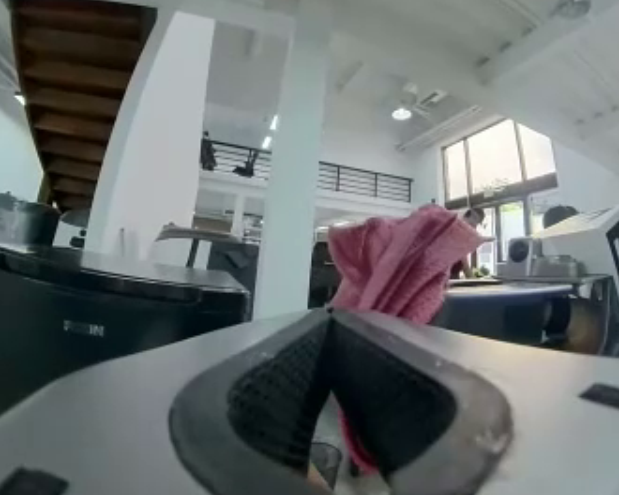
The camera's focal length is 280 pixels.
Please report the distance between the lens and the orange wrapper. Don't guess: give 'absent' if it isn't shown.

absent

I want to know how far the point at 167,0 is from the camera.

It's about 1.21 m away.

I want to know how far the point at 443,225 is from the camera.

Maybe 0.13 m.

